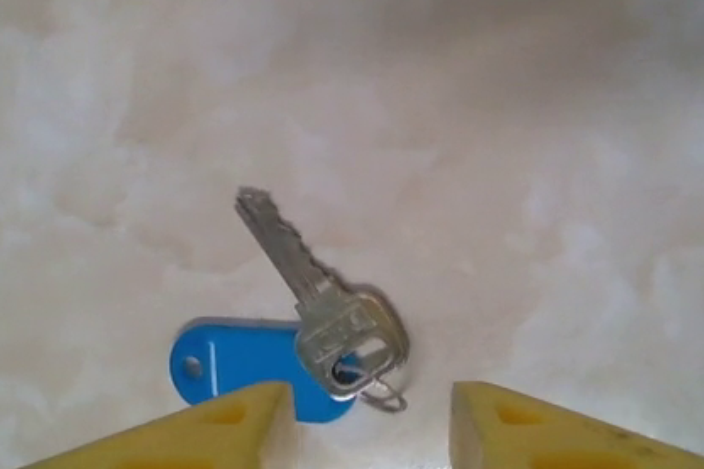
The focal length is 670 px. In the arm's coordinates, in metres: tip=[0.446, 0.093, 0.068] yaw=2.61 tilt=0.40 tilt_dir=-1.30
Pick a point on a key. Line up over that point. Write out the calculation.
Key: at (344, 337)
Going straight down, the gripper lands at: (445, 278)
Offset right in the picture ≈ -0.023 m
Offset up in the picture ≈ -0.017 m
Picture right, in the arm's axes = (cos(yaw), sin(yaw)) = (cos(2.61), sin(2.61)) = (-0.862, 0.507)
Picture up, in the arm's axes = (-sin(yaw), cos(yaw)) = (-0.507, -0.862)
Move = offset right · picture right + offset up · picture up = -0.023 · (-0.862, 0.507) + (-0.017) · (-0.507, -0.862) = (0.028, 0.003) m
Goal = tip + move = (0.446, 0.093) + (0.028, 0.003) = (0.474, 0.096) m
Length of the move = √(0.028² + 0.003²) = 0.028 m
Lined up before moving (within 0.02 m)? 0.028 ≥ 0.02, so no
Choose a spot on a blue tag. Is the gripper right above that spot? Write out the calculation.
Blue tag: at (224, 366)
Going straight down, the gripper lands at: (445, 278)
Offset right in the picture ≈ -0.055 m
Offset up in the picture ≈ -0.027 m
Picture right, in the arm's axes = (cos(yaw), sin(yaw)) = (cos(2.61), sin(2.61)) = (-0.862, 0.507)
Picture up, in the arm's axes = (-sin(yaw), cos(yaw)) = (-0.507, -0.862)
Move = offset right · picture right + offset up · picture up = -0.055 · (-0.862, 0.507) + (-0.027) · (-0.507, -0.862) = (0.061, -0.005) m
Goal = tip + move = (0.446, 0.093) + (0.061, -0.005) = (0.507, 0.088) m
Length of the move = √(0.061² + (-0.005)²) = 0.061 m
Lined up (within 0.02 m)? 0.061 ≥ 0.02, so no
